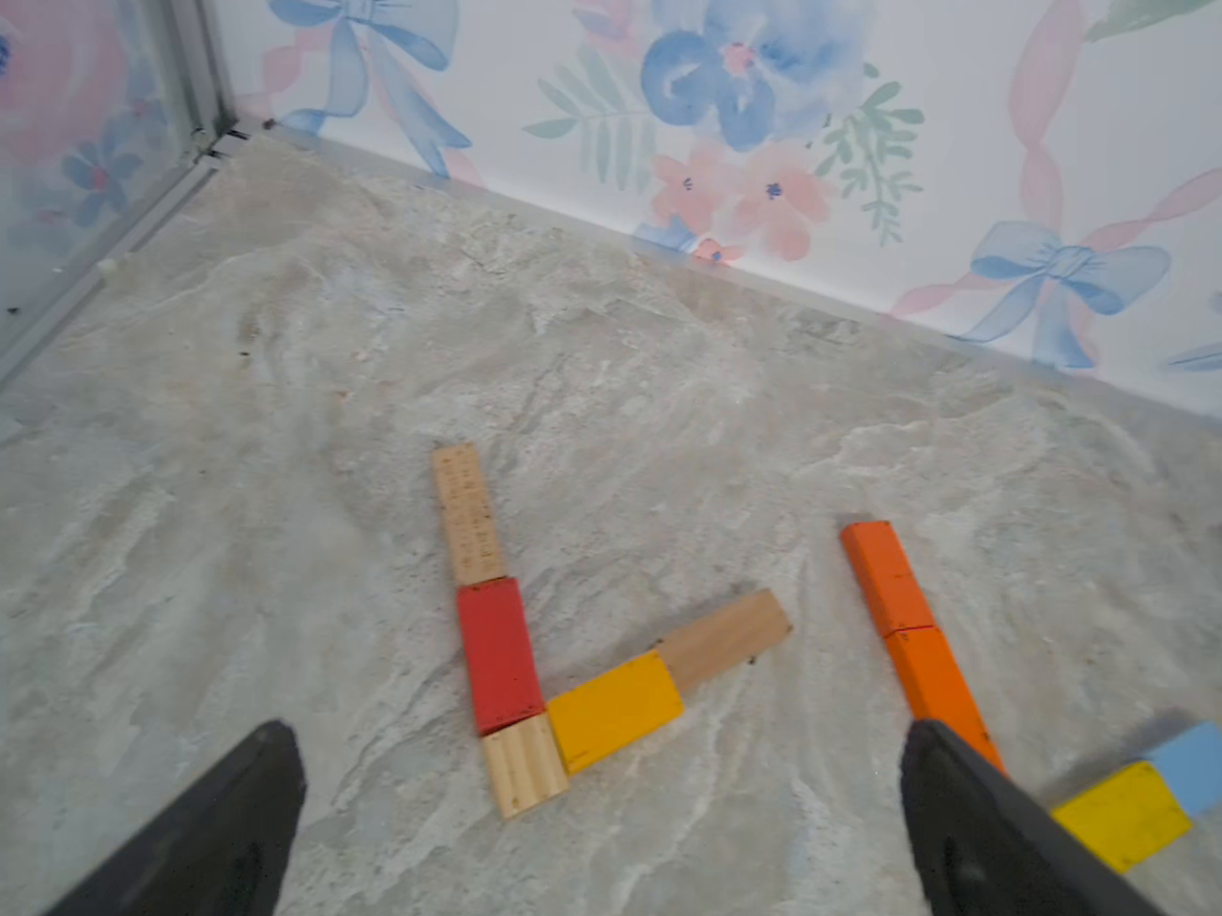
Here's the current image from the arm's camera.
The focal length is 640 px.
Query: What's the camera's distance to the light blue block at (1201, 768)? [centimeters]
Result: About 33.9 cm.
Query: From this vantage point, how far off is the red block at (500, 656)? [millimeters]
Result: About 292 mm.
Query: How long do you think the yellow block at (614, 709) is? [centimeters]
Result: About 5.9 cm.
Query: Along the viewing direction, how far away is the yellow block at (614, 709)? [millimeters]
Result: About 290 mm.
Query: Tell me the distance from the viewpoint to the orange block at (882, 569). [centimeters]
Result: About 36.6 cm.
